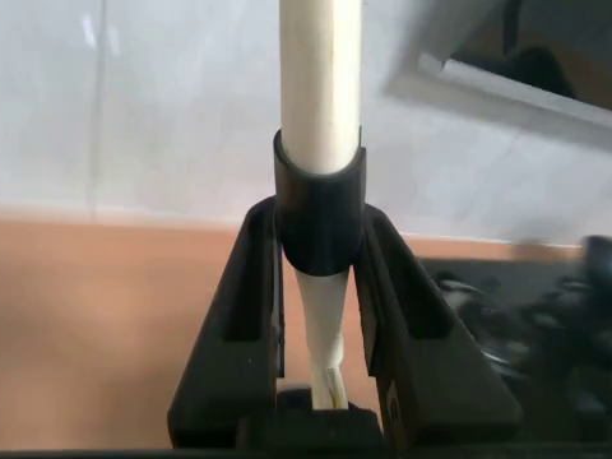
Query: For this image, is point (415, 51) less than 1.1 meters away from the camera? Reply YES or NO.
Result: YES
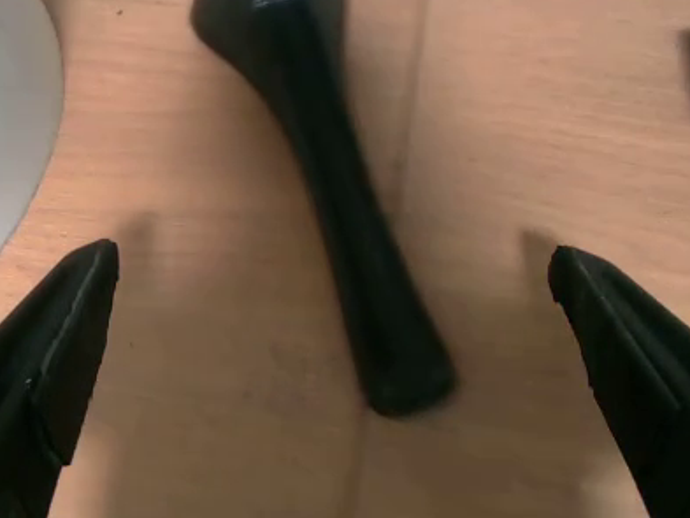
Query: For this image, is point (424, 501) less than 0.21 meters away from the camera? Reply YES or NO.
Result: YES
